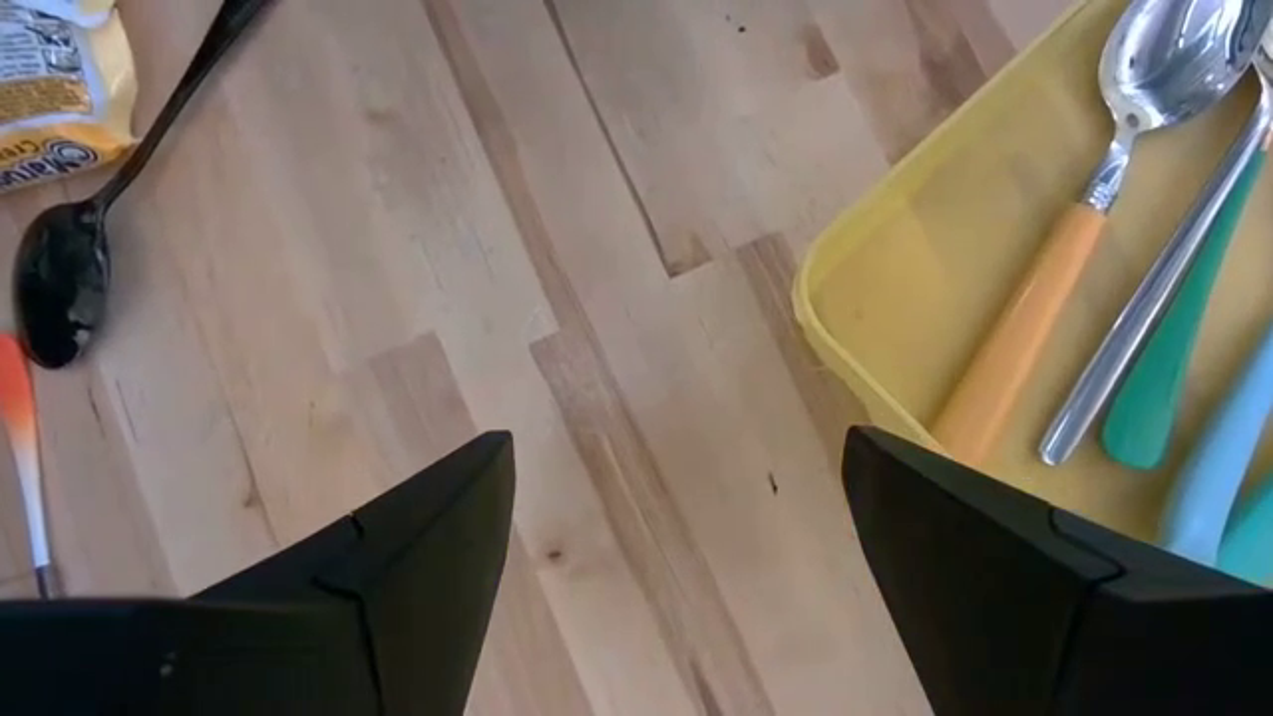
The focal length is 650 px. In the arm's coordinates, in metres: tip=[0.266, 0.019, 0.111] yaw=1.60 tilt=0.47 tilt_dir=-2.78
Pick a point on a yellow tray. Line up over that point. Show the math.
Yellow tray: at (896, 299)
Going straight down, the gripper lands at: (719, 434)
Offset right in the picture ≈ 0.061 m
Offset up in the picture ≈ 0.047 m
Picture right, in the arm's axes = (cos(yaw), sin(yaw)) = (cos(1.60), sin(1.60)) = (-0.029, 1.000)
Picture up, in the arm's axes = (-sin(yaw), cos(yaw)) = (-1.000, -0.029)
Move = offset right * picture right + offset up * picture up = 0.061 * (-0.029, 1.000) + 0.047 * (-1.000, -0.029) = (-0.049, 0.060) m
New position = tip + move = (0.266, 0.019) + (-0.049, 0.060) = (0.217, 0.079) m
Distance to move = sqrt((-0.049)^2 + 0.060^2) = 0.077 m
Lined up already (within 0.02 m)? 0.077 >= 0.02, so no
